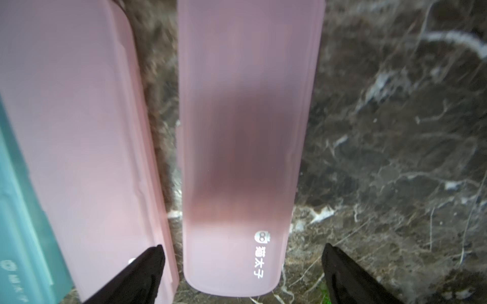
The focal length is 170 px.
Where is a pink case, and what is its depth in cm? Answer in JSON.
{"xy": [249, 44], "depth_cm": 10.6}
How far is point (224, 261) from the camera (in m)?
0.15
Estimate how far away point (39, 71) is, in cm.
11.1
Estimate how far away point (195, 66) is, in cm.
11.0
